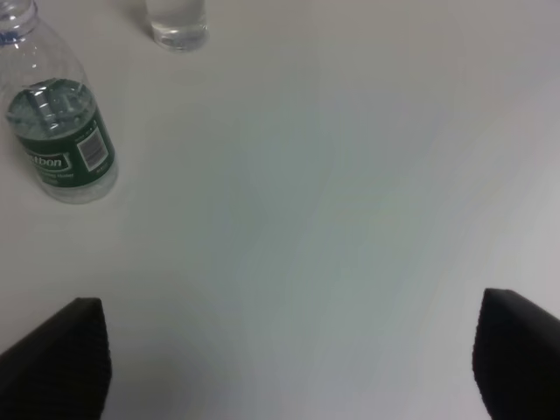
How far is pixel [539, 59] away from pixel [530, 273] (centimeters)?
I get 27.9 centimeters.
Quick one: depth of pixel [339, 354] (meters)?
Depth: 0.357 meters.
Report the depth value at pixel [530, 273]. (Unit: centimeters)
Close to 40.9 centimeters.
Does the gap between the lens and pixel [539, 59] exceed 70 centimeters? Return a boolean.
false
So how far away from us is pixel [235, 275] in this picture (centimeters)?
I'd say 38.5 centimeters.
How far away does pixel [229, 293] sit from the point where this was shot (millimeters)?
376 millimeters from the camera.
